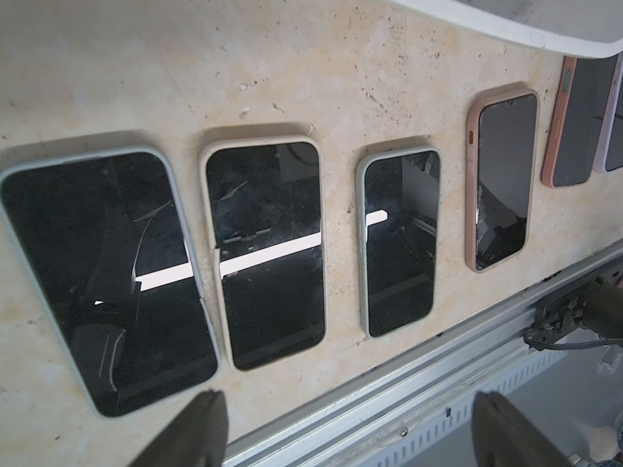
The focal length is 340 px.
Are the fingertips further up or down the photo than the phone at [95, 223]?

down

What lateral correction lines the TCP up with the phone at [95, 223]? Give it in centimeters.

12.3 left

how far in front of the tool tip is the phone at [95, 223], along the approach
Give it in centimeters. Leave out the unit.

8.8

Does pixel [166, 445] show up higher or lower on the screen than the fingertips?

lower

